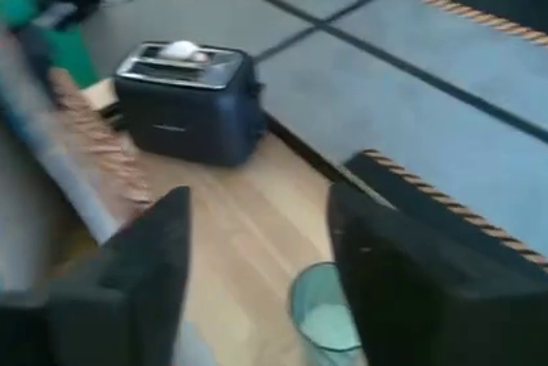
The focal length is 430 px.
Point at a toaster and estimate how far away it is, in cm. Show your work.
Location: (188, 99)
Edges: (116, 90), (263, 113)
Apparent span = √((263 - 116)² + (113 - 90)²) = 149 px
Real span ≈ 25.1 cm
Depth = focal length × real span / apparent span = 430 × 25.1 / 149 = 72.4 cm
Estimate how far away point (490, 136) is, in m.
1.765
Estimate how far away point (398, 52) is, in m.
2.267
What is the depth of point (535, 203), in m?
1.518
